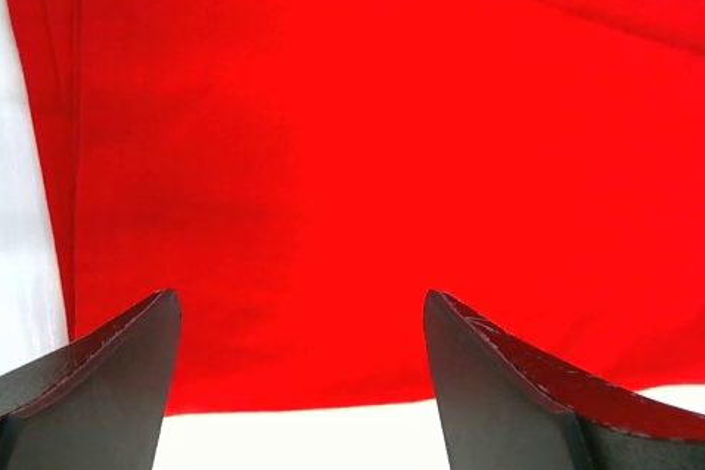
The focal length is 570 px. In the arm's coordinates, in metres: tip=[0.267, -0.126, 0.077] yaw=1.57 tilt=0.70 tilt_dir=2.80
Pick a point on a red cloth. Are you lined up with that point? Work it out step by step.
Red cloth: at (359, 95)
Where the gripper would land if lowered vertically: (248, 249)
Offset right in the picture ≈ 0.042 m
Offset up in the picture ≈ 0.056 m
Picture right, in the arm's axes = (cos(yaw), sin(yaw)) = (cos(1.57), sin(1.57)) = (0.001, 1.000)
Picture up, in the arm's axes = (-sin(yaw), cos(yaw)) = (-1.000, 0.001)
Move = offset right × picture right + offset up × picture up = 0.042 × (0.001, 1.000) + 0.056 × (-1.000, 0.001) = (-0.056, 0.042) m
New position = tip + move = (0.267, -0.126) + (-0.056, 0.042) = (0.211, -0.084) m
Length of the move = √((-0.056)² + 0.042²) = 0.070 m
Lined up (within 0.02 m)? 0.070 ≥ 0.02, so no
